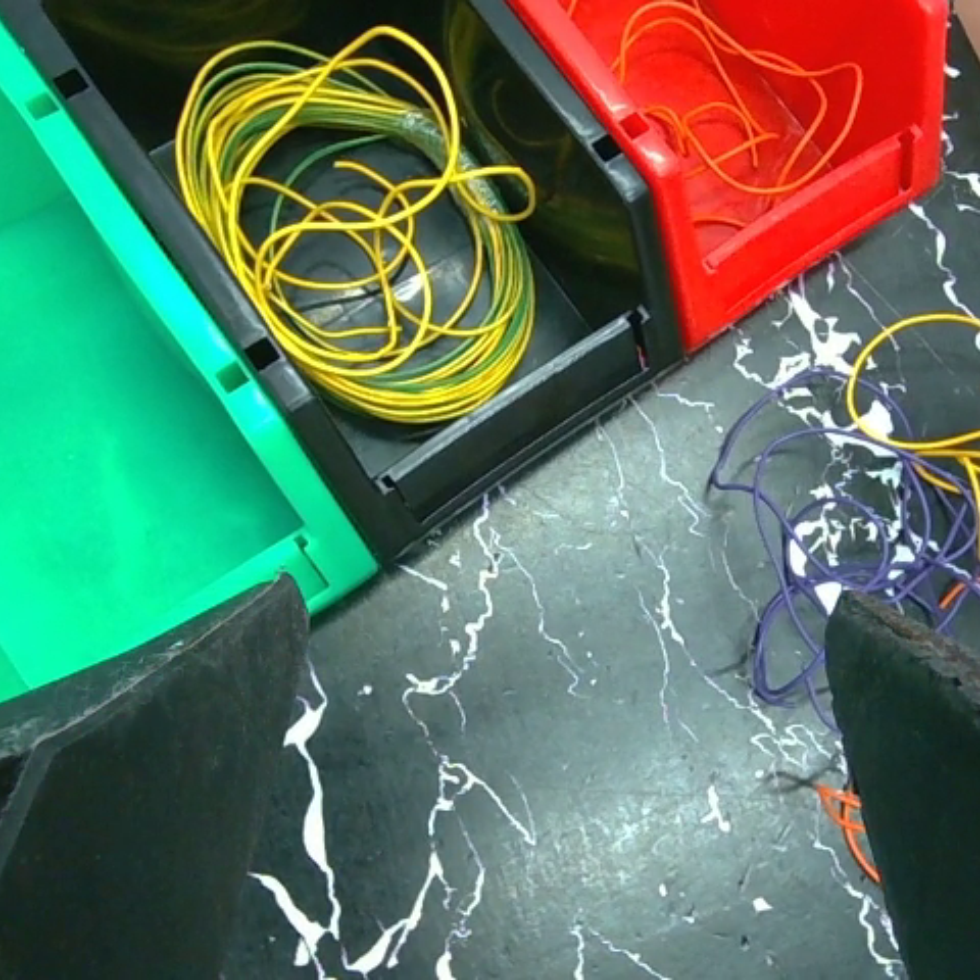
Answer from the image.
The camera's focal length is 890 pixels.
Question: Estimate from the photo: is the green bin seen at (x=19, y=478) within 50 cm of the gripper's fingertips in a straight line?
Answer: yes

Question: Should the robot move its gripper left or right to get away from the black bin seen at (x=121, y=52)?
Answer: right

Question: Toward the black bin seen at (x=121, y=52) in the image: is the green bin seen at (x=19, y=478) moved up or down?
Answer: up

